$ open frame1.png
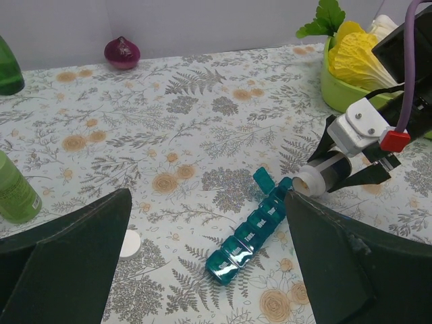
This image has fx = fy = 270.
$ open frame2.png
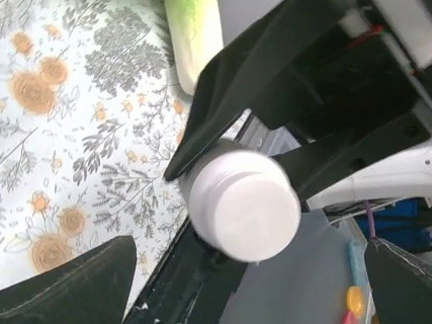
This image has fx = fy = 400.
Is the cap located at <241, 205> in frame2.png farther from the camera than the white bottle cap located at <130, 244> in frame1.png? No.
